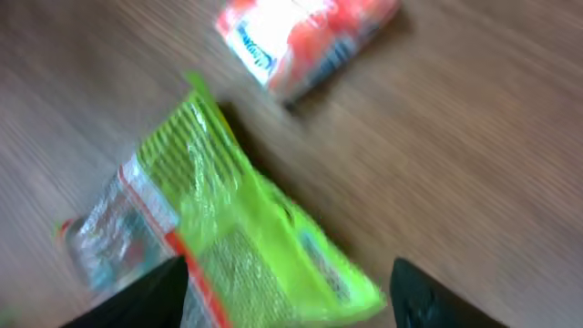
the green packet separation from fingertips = 85 millimeters
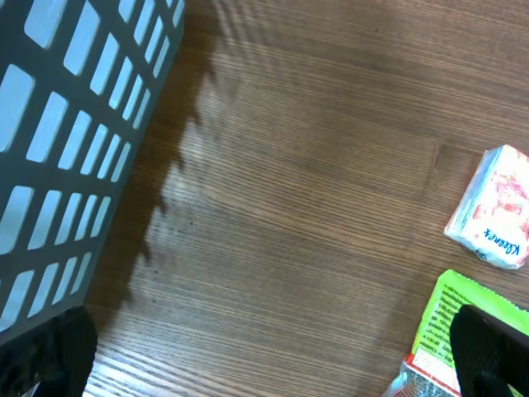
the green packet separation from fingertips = 207 millimeters
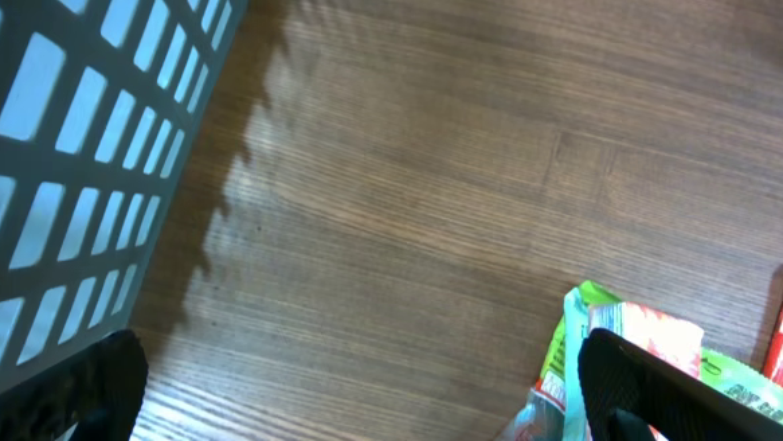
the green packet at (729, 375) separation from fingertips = 274 millimeters
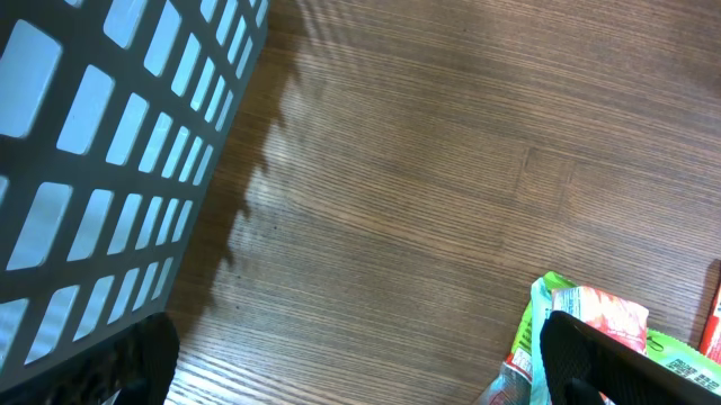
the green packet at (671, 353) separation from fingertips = 275 millimeters
